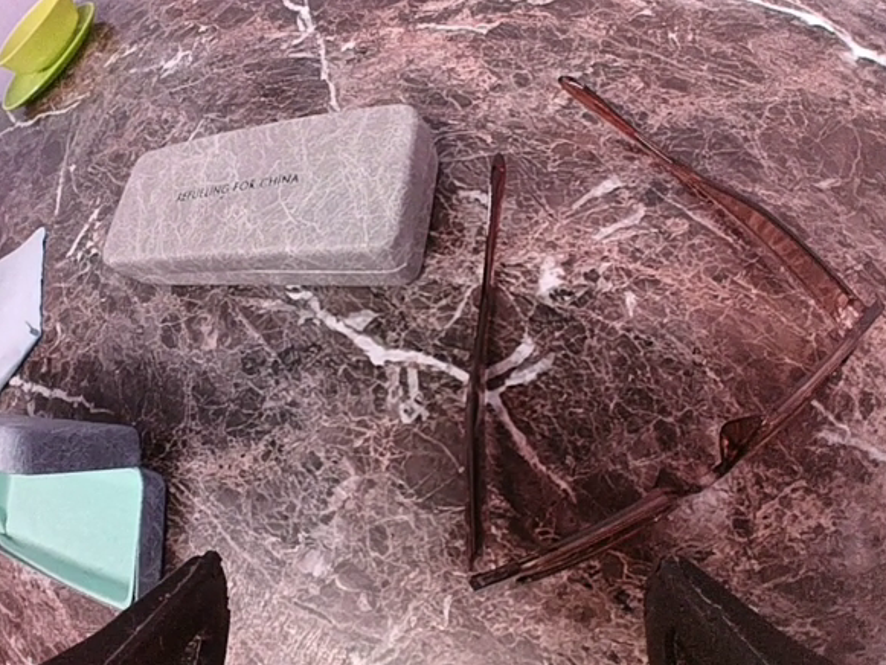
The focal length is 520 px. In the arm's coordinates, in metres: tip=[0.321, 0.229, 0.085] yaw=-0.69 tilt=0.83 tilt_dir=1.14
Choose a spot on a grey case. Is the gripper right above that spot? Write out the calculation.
Grey case: at (317, 200)
Spot straight below the gripper: (497, 558)
Gap right in the picture ~ -0.055 m
Gap up in the picture ~ 0.125 m
Picture right, in the arm's axes = (cos(yaw), sin(yaw)) = (cos(-0.69), sin(-0.69)) = (0.771, -0.637)
Picture up, in the arm's axes = (-sin(yaw), cos(yaw)) = (0.637, 0.771)
Move = gap right * picture right + gap up * picture up = -0.055 * (0.771, -0.637) + 0.125 * (0.637, 0.771) = (0.037, 0.131) m
Target = tip + move = (0.321, 0.229) + (0.037, 0.131) = (0.358, 0.360) m
Length of the move = sqrt(0.037**2 + 0.131**2) = 0.136 m
Lined up (within 0.02 m)? 0.136 >= 0.02, so no
